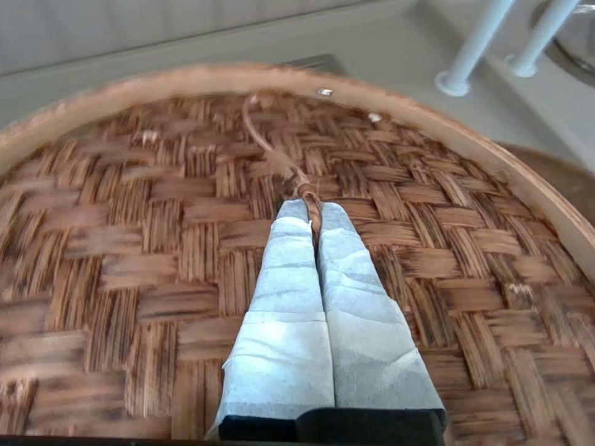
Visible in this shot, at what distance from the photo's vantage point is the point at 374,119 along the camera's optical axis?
23.0cm

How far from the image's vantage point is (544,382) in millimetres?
144

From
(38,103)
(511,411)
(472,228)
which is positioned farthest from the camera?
(38,103)

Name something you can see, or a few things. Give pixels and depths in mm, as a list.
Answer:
- weave (127, 259): 152 mm

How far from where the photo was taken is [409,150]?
216mm

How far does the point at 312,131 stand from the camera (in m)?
0.216

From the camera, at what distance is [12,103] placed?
0.546 m

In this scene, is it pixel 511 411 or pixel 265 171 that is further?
pixel 265 171

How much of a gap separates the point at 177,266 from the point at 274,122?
0.102 meters

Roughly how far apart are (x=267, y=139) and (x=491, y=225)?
0.115m

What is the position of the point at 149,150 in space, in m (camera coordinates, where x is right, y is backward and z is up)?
(-0.073, -0.194, 0.035)

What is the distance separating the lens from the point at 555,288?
16.9 centimetres

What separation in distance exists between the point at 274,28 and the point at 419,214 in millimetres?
615

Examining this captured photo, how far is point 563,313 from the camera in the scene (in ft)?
0.532

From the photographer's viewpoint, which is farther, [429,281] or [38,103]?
[38,103]

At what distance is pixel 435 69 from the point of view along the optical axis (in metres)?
0.703

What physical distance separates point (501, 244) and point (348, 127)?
9.7cm

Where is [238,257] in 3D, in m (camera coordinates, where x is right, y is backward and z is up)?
(-0.024, -0.159, -0.014)
